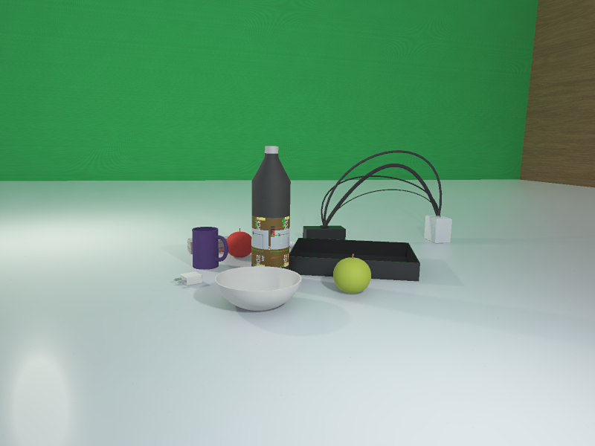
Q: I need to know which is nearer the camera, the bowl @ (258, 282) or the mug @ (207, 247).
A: bowl
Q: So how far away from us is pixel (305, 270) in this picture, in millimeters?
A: 1120
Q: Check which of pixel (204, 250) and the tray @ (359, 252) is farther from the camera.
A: tray @ (359, 252)
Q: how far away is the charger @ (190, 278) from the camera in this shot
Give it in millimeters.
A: 1018
